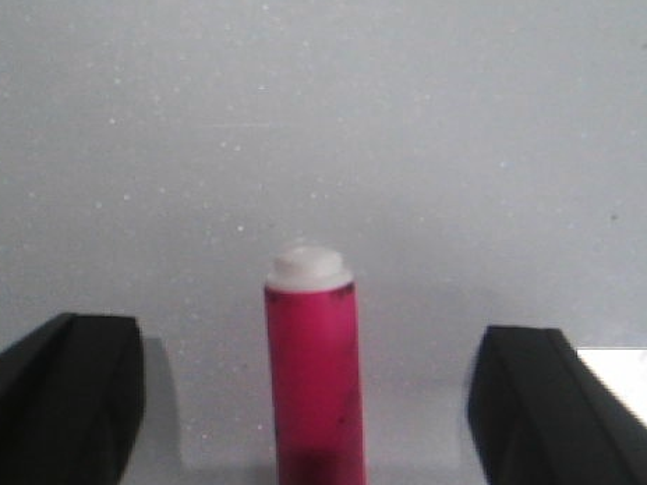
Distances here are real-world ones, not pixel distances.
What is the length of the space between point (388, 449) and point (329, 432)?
0.017m

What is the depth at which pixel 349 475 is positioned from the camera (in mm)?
120

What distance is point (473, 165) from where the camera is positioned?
124 millimetres

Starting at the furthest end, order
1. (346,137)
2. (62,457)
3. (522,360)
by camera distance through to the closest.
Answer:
(346,137) → (522,360) → (62,457)

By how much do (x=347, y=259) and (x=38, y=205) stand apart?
0.056m

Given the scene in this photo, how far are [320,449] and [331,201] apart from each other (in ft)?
0.141

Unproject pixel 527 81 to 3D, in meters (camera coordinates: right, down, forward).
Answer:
(0.036, -0.029, 0.122)

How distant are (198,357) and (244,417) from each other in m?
0.014

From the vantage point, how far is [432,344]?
0.418 feet

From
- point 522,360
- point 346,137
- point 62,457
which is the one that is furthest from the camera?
point 346,137

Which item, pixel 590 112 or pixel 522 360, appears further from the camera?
pixel 590 112

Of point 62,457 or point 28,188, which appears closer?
point 62,457

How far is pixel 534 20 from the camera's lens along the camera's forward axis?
0.121 meters

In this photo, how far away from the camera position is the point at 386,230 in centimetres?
12.4

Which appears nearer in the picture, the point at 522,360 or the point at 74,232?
the point at 522,360

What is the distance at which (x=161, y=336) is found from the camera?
0.411 feet

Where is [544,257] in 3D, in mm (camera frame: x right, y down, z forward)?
(40, 3, 126)

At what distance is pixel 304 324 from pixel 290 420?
18mm

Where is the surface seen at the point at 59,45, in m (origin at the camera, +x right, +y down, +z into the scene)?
(-0.046, -0.035, 0.119)

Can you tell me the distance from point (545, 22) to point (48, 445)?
0.103 m

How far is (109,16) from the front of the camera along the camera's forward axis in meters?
0.119

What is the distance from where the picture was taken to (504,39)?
0.121 meters

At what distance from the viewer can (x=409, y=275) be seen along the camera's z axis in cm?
12.6
